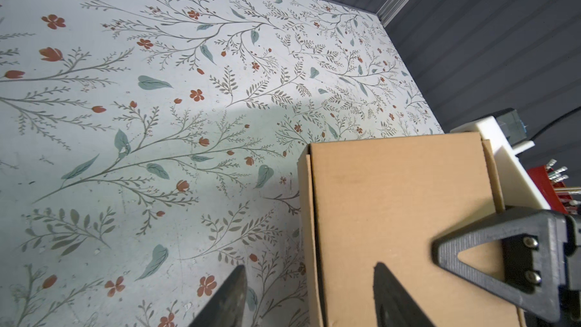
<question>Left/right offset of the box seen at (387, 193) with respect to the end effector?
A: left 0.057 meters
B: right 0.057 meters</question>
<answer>B</answer>
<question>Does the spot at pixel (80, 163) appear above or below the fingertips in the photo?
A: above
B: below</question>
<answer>A</answer>
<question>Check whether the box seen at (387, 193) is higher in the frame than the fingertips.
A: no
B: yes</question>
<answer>B</answer>
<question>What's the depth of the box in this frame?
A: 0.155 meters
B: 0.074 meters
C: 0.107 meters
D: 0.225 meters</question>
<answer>A</answer>
